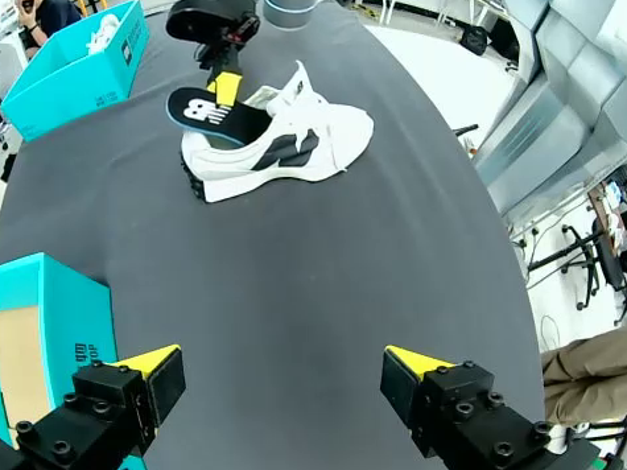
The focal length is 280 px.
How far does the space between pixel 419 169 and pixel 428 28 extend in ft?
11.595

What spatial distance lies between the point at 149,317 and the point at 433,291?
38.2 centimetres

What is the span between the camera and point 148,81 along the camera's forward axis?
463 mm

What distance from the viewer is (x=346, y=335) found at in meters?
0.325

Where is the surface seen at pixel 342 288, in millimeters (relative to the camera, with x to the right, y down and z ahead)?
(37, 67, 348)

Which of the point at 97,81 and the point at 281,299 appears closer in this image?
the point at 281,299

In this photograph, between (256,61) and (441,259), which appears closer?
(441,259)

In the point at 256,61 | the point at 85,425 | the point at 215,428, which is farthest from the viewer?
the point at 256,61

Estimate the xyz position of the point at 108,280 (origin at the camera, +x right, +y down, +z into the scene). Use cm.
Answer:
(-27.4, 6.0, 29.8)

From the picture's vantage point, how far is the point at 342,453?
10.39 inches

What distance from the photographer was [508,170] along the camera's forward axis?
25.63 inches

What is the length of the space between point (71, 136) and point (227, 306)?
486 mm

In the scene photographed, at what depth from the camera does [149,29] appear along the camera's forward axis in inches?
22.59

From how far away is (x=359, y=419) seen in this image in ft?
0.936

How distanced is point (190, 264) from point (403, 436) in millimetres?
360

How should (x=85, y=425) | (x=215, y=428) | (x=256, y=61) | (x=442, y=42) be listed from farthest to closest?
(x=442, y=42)
(x=256, y=61)
(x=215, y=428)
(x=85, y=425)

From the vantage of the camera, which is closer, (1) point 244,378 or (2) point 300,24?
(1) point 244,378

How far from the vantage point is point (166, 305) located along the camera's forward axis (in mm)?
303

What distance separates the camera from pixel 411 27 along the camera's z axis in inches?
96.78

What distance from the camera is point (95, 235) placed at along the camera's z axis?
1.045ft

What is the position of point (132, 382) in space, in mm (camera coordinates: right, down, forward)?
(-48, 40, 56)

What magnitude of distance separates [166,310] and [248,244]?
5.34 inches

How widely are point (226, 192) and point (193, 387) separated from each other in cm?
25.7
